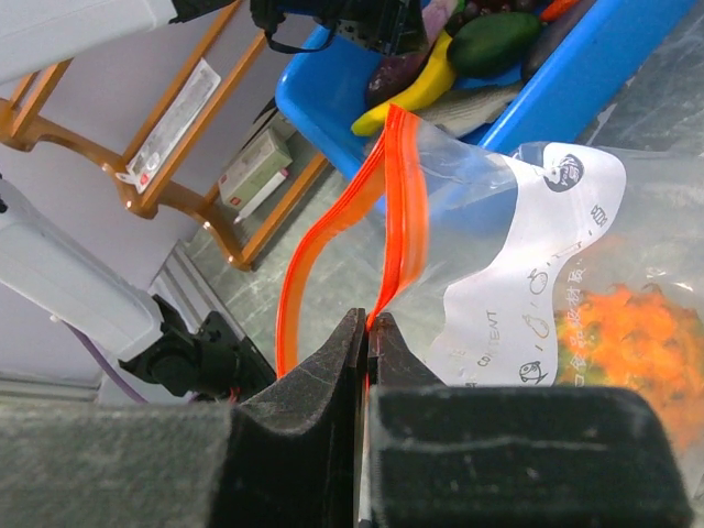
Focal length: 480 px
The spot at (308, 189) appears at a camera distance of 0.645 m.
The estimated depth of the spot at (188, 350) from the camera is 0.539 m.
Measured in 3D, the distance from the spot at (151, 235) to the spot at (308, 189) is 0.319 m.
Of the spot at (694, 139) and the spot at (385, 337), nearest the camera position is the spot at (385, 337).
